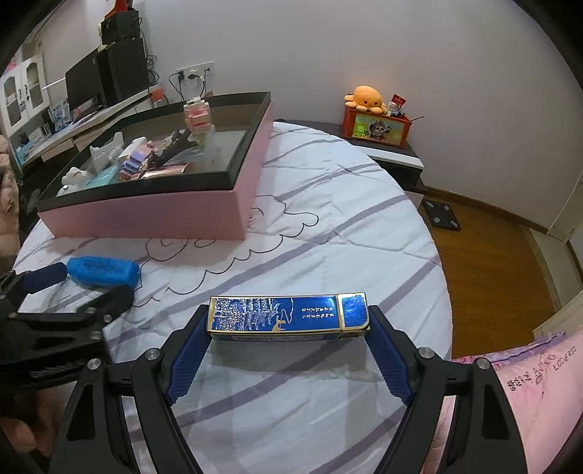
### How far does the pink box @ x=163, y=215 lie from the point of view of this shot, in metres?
0.148 m

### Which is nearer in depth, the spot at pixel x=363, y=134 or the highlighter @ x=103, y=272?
the highlighter @ x=103, y=272

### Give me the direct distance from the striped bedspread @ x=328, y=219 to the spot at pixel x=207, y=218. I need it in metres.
0.093 m

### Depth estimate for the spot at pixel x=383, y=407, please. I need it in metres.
0.091 m

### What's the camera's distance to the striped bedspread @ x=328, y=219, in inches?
7.0 in

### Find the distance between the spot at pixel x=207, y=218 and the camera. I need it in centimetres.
15.1 cm

